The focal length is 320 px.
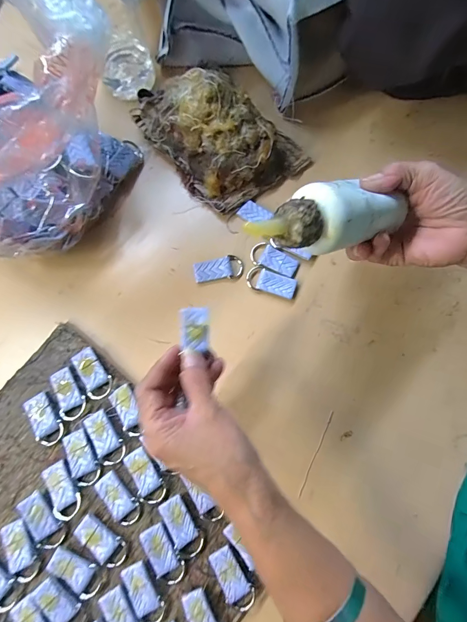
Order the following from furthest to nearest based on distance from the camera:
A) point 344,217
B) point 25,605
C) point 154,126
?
point 154,126 → point 25,605 → point 344,217

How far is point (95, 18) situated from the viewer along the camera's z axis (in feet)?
0.666

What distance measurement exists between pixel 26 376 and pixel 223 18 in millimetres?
402

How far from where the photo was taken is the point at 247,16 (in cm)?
31.3

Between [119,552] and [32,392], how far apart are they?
0.161 meters

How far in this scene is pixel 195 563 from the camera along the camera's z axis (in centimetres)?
27.7

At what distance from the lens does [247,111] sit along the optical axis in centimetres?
30.3

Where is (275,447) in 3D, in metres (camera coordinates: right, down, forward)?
(0.039, 0.126, 0.298)

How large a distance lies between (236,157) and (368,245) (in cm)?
16.1

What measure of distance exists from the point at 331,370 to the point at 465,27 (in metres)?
0.294

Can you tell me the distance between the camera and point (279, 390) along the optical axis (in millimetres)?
313

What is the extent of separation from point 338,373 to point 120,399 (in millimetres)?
206

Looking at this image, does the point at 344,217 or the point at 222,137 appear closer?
the point at 344,217

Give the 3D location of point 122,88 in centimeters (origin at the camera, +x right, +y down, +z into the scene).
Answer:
(-12.4, -25.1, 36.7)

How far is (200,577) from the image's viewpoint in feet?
0.893

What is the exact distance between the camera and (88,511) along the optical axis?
286mm

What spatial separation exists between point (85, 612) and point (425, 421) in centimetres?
33.4

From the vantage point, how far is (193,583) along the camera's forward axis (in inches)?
10.65

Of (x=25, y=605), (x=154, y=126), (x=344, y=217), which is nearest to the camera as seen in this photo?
(x=344, y=217)

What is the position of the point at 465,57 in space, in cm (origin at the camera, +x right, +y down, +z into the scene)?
(20.3, -22.1, 27.9)

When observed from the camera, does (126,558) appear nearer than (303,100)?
Yes

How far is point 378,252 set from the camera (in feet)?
0.773

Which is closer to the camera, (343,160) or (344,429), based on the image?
(344,429)
